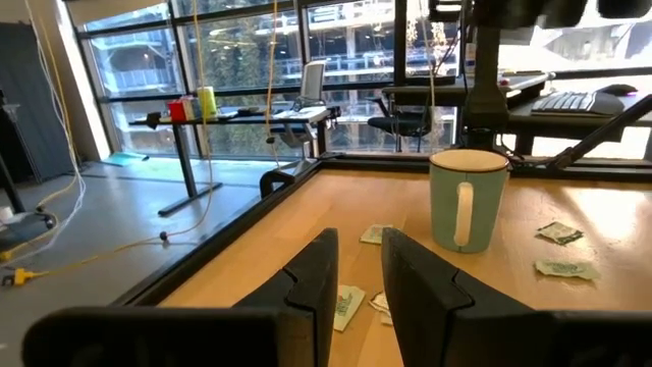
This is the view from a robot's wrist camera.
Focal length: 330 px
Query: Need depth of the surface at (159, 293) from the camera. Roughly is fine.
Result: 0.4 metres
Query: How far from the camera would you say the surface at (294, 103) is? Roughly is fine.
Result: 2.7 metres
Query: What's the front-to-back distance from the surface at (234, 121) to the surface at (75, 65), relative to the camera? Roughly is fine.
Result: 1.4 metres
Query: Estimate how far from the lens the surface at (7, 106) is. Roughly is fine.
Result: 3.1 metres
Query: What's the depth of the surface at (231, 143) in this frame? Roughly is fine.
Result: 3.7 metres
